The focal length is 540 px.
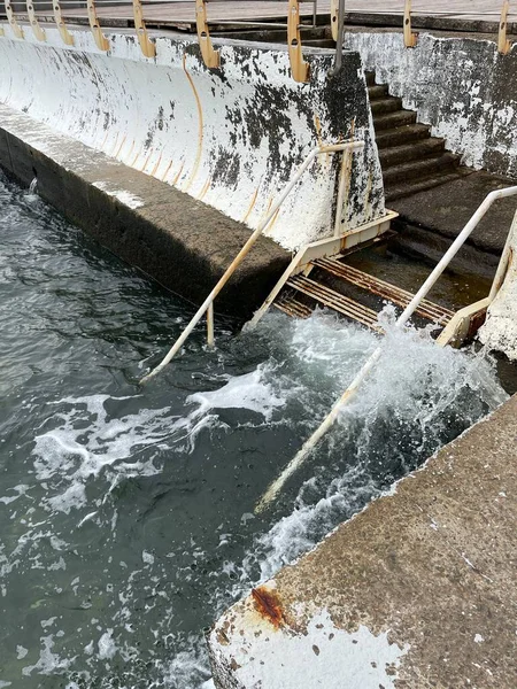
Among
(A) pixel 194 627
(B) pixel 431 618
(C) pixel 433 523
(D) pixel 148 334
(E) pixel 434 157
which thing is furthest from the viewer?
(E) pixel 434 157

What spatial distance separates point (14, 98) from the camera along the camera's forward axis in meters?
11.1

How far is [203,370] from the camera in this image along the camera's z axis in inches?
190

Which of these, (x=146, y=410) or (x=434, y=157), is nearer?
(x=146, y=410)

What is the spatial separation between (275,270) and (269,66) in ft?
6.10

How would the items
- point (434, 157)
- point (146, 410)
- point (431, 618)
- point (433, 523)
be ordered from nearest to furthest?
point (431, 618) < point (433, 523) < point (146, 410) < point (434, 157)

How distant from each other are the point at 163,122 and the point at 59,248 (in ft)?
6.97

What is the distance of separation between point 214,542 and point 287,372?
1.72 metres

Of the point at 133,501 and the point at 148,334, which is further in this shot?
the point at 148,334

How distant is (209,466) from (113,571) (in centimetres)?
96

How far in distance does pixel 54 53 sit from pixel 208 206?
5249 mm

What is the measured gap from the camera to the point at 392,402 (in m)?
4.07

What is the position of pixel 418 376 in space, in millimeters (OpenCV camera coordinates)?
(1204, 237, 4094)

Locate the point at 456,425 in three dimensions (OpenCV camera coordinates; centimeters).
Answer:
(143, 59, 395)

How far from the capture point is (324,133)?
16.0 ft

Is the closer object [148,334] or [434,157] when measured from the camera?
[148,334]

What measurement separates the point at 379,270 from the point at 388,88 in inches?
130

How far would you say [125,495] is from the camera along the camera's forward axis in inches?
144

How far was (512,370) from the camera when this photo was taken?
3855mm

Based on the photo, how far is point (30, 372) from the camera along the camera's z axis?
4.94m

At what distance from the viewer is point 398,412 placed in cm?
405

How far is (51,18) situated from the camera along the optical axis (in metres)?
10.2

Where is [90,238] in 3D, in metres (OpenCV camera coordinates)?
(-2.22, -1.40, 7.19)
